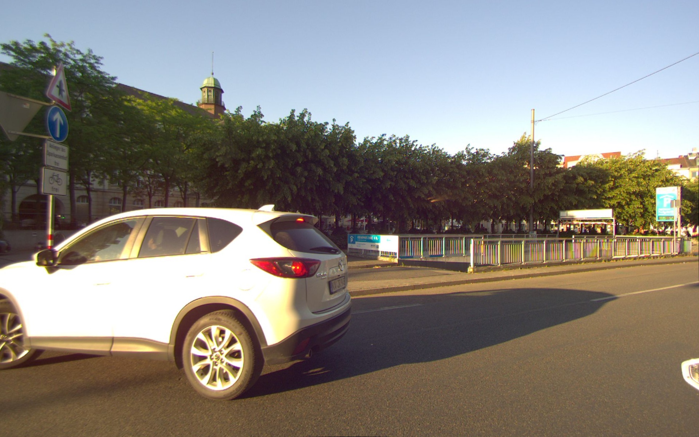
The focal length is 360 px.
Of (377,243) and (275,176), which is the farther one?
(275,176)

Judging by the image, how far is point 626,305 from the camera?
6872 millimetres

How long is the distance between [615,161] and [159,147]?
39.7 m

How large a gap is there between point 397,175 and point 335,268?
21.3m

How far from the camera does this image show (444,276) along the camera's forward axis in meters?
10.5

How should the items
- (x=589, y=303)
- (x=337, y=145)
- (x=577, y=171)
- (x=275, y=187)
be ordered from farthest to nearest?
(x=577, y=171) > (x=337, y=145) > (x=275, y=187) > (x=589, y=303)

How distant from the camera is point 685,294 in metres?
8.23

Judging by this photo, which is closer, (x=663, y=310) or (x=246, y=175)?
(x=663, y=310)

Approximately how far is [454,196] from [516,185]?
5.70 metres

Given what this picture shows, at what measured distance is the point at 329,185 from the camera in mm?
20170

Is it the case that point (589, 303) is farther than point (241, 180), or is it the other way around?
point (241, 180)

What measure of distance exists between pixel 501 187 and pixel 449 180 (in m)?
4.74

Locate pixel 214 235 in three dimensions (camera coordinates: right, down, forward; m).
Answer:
(-1.27, 0.13, 3.31)

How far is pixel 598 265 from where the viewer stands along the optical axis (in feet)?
48.2

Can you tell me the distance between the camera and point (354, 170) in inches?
906

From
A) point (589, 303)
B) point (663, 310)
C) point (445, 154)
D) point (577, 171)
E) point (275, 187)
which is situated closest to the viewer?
point (663, 310)

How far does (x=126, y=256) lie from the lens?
342cm

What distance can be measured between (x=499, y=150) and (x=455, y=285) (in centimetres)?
2474

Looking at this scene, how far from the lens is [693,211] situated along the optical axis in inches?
1462

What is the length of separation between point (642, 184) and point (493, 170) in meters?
14.7

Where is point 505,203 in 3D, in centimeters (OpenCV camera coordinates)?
(1218, -131, 2843)

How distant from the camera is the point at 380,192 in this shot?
79.1 ft

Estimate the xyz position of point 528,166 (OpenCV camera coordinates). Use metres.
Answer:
(14.43, -4.31, 29.35)
